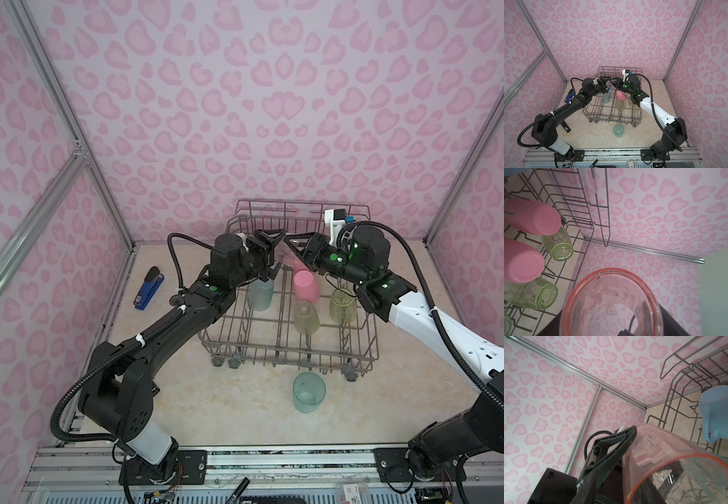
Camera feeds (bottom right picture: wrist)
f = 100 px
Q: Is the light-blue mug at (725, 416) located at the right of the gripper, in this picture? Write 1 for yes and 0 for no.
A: 1
